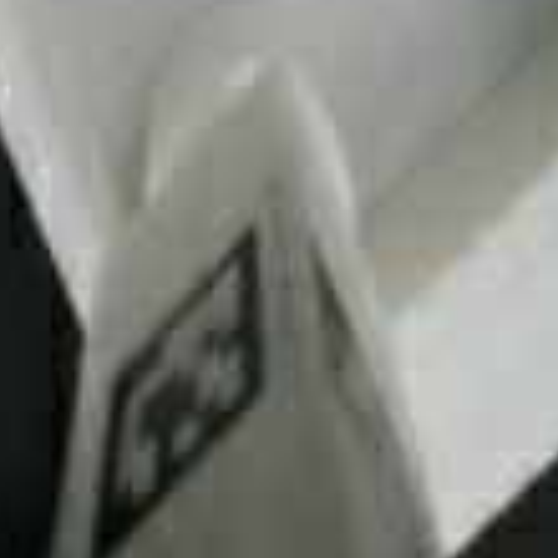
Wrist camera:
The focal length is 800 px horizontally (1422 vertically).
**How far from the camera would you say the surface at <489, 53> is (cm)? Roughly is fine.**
15

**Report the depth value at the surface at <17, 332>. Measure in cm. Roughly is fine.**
15

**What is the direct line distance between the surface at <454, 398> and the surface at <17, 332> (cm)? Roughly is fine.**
8

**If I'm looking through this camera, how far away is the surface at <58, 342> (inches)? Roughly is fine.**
6

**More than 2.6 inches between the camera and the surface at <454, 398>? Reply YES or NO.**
YES

